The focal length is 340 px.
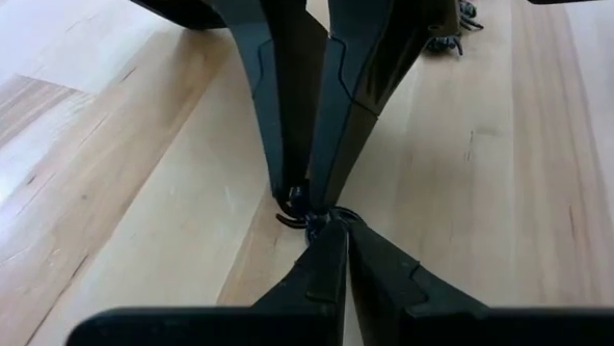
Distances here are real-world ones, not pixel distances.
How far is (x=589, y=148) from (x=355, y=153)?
105 mm

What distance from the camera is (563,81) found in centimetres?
15.6

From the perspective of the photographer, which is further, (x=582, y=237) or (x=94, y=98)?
(x=94, y=98)

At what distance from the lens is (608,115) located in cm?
14.4

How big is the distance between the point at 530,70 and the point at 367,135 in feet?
0.35

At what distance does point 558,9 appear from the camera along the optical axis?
0.19 metres

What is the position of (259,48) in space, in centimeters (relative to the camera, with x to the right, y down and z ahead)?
(-1.5, -4.0, 11.0)

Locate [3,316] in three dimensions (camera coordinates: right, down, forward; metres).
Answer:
(-0.090, 0.043, 0.102)

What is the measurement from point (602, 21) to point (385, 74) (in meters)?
0.17

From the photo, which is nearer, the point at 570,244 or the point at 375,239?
the point at 375,239

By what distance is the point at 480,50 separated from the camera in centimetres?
16.7

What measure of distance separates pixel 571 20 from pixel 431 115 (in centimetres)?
11.6

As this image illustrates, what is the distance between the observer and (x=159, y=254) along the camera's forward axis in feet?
0.37

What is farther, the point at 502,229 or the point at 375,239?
the point at 502,229

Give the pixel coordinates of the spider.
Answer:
[316, 223]

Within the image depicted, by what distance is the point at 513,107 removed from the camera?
0.15 meters

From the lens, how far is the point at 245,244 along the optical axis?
0.11 m

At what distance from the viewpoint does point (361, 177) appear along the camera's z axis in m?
0.13
